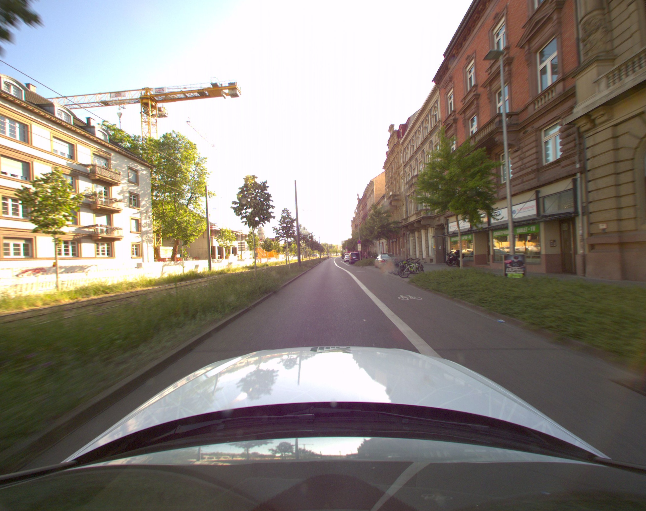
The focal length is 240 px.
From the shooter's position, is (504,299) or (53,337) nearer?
(53,337)

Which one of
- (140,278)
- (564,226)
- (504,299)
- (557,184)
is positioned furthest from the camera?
(140,278)

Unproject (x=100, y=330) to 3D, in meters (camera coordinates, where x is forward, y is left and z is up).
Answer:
(3.77, 3.38, -1.12)

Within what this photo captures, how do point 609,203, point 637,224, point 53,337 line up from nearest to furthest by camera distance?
point 53,337 < point 637,224 < point 609,203

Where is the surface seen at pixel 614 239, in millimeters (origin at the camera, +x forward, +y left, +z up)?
(8571, -10493, 552)

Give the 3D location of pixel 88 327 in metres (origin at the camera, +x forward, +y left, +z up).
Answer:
(4.04, 3.80, -1.16)

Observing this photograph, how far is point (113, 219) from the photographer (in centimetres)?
2874

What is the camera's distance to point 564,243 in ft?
38.6

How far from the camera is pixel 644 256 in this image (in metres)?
7.86

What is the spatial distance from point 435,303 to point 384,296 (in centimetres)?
184

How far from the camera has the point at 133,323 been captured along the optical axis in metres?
4.26

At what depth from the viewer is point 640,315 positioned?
3524 mm

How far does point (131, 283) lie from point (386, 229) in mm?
25650

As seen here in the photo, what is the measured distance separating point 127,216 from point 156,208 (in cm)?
1012

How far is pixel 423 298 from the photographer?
27.0ft

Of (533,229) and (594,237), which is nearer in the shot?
(594,237)

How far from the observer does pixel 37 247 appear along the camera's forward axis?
2134 centimetres

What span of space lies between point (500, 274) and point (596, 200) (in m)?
4.71

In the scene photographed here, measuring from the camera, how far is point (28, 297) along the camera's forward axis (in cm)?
1010

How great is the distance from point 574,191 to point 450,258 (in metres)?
9.90

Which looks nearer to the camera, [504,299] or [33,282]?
[504,299]

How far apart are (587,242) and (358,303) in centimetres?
971

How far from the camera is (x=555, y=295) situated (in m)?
5.15
